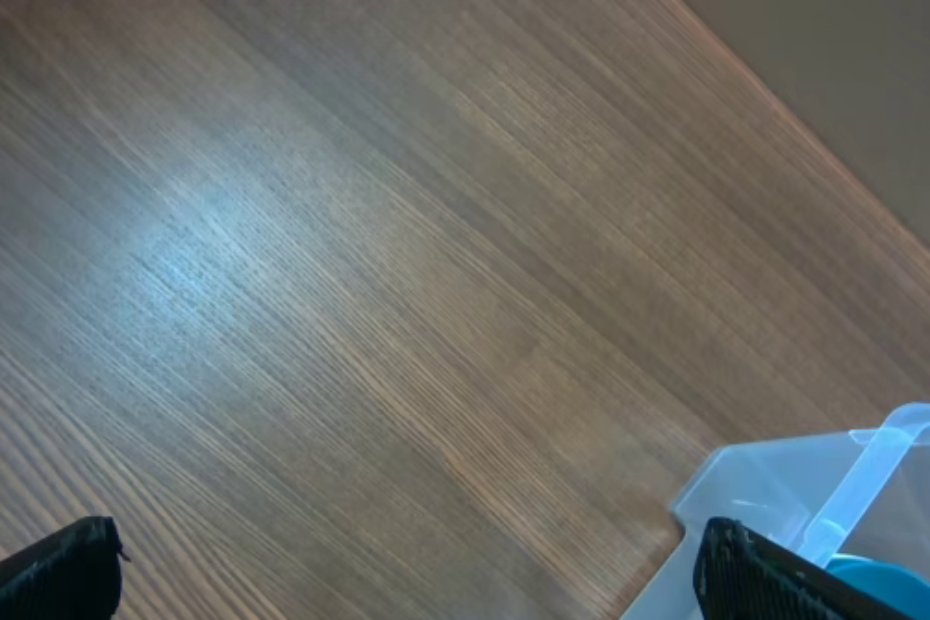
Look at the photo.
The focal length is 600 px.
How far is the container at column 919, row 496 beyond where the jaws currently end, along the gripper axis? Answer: 17.2 cm
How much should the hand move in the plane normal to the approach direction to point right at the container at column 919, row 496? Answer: 26.6 cm right; 14.1 cm down
